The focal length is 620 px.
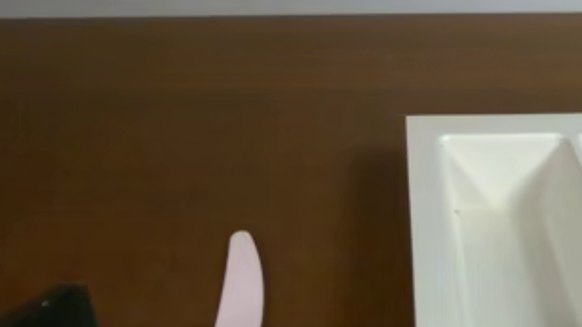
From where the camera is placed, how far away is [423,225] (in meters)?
0.279

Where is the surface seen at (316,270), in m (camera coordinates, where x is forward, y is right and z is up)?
(0.336, 0.015, -0.056)

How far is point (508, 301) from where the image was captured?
0.308 metres

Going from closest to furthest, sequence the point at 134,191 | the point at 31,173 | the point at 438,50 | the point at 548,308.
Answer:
the point at 548,308
the point at 134,191
the point at 31,173
the point at 438,50

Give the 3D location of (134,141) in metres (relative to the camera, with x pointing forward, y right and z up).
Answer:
(0.456, -0.107, 0.017)

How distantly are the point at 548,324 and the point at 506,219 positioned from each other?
7.5 centimetres

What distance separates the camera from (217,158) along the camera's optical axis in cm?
43.0

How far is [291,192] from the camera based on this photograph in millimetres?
390

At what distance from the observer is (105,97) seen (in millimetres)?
513

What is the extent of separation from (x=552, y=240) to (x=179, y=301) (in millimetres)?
199

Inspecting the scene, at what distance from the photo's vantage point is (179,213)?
1.267 ft

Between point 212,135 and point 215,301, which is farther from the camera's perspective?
point 212,135

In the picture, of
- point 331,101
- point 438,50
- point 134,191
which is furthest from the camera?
point 438,50

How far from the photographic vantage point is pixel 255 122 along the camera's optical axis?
1.510 feet

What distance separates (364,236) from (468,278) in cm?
6.2

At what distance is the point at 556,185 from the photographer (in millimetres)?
330

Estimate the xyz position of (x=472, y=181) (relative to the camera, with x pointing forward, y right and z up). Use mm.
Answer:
(351, 106, -11)

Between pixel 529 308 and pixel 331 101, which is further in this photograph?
pixel 331 101

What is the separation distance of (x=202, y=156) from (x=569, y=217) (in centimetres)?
23.9

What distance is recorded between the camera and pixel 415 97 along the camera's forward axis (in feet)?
1.523

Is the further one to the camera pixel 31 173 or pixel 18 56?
pixel 18 56

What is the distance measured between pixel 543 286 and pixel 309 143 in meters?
0.185

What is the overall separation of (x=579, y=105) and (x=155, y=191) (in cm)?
30.3
